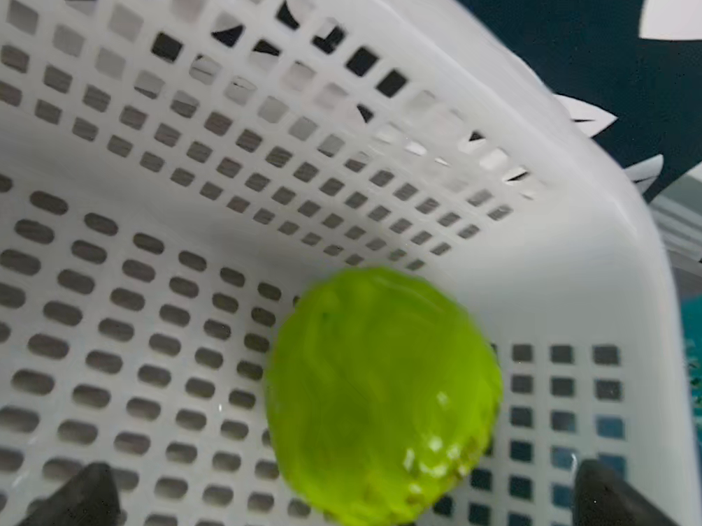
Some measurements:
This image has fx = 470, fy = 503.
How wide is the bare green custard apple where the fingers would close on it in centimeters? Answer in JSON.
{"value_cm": 6.7}
